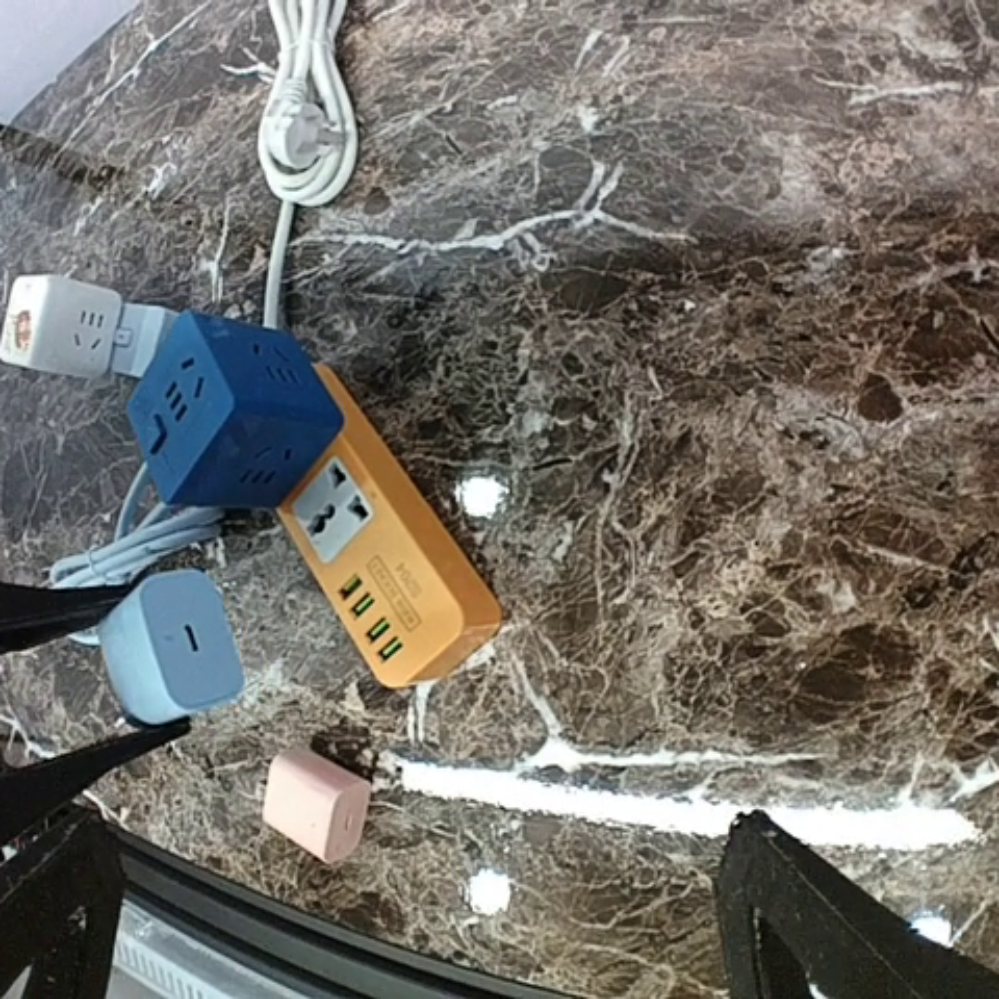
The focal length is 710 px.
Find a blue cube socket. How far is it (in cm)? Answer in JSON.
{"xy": [234, 415], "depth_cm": 24.9}
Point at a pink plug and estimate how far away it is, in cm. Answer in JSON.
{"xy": [317, 802], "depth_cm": 29.9}
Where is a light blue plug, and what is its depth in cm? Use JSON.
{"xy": [169, 646], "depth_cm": 19.5}
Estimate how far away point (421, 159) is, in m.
0.323
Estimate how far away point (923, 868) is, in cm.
18.3
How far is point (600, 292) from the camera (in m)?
0.269
